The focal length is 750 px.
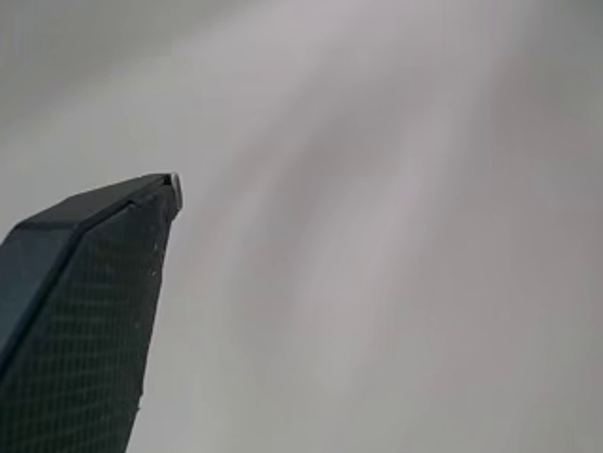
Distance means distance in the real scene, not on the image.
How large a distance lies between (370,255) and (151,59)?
0.100 metres

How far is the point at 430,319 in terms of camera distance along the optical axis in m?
0.180

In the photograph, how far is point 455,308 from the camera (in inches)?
7.11

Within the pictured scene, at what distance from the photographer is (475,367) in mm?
172

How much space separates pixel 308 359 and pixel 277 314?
0.014 m

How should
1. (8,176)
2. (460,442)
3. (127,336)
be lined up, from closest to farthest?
(127,336)
(460,442)
(8,176)

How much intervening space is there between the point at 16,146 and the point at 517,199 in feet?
0.460

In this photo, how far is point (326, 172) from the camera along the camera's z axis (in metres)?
0.207

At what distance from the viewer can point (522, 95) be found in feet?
0.708

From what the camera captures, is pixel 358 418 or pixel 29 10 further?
pixel 29 10

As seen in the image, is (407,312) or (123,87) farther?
(123,87)

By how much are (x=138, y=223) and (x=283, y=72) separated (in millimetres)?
147

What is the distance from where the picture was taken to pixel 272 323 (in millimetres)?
184

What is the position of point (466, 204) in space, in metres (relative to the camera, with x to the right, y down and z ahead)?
(0.044, -0.006, 0.197)

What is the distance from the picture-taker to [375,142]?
21.2cm

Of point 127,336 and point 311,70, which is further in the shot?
point 311,70

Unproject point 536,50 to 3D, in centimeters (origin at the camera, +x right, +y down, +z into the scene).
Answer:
(7.4, -5.6, 22.5)

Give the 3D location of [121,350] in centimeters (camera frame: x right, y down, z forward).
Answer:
(-1.9, 1.3, 8.6)

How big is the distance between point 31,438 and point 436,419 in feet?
0.375

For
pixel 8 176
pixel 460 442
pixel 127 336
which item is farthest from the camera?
pixel 8 176

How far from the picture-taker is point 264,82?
229 mm

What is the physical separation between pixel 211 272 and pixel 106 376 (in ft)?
0.368

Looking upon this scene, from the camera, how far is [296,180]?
20.7 centimetres
